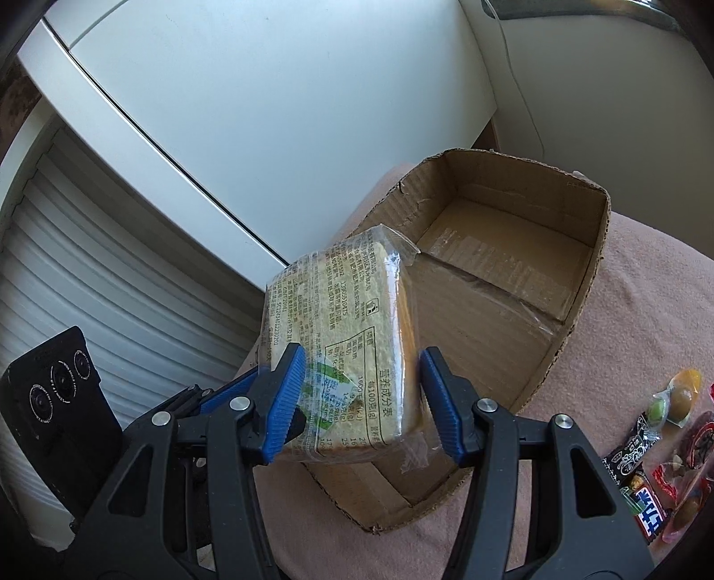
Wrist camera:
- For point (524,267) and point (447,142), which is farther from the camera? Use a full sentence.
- Of the two, point (524,267) and point (447,142), the farther is point (447,142).
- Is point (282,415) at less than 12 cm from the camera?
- yes
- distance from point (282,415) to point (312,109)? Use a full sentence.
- The distance from point (282,415) to point (312,109) is 29.5 cm.
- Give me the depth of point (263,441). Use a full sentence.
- From the lens, point (263,441) is about 6.5 cm away.
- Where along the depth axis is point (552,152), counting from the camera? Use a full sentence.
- Measured from the camera, point (552,152) is 48.9 cm away.
